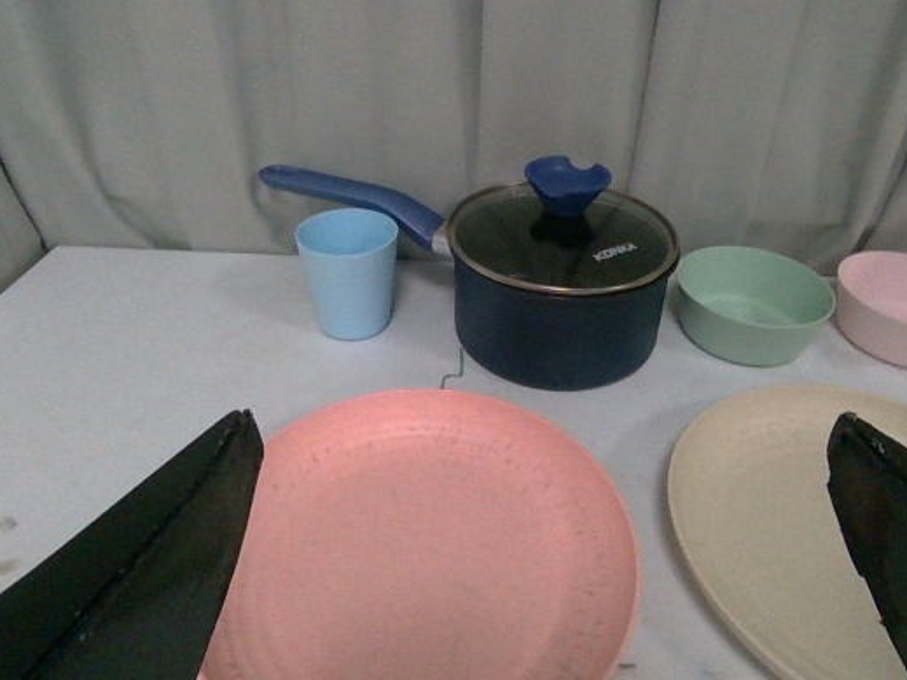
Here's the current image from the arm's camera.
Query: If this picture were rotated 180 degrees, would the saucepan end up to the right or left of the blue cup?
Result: left
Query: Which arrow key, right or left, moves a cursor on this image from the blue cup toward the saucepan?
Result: right
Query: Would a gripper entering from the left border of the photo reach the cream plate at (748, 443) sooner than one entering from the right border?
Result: no
